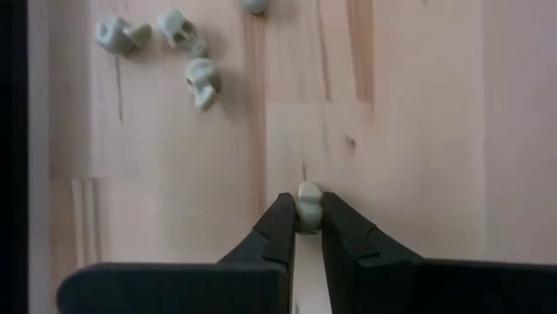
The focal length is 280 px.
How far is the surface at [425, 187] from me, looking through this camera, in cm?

10.8

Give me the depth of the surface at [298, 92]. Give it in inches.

4.3

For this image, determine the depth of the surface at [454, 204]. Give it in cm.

10.8

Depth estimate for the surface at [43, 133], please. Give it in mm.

109

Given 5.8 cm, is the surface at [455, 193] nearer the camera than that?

No

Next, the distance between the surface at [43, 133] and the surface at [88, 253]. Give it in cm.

4.9

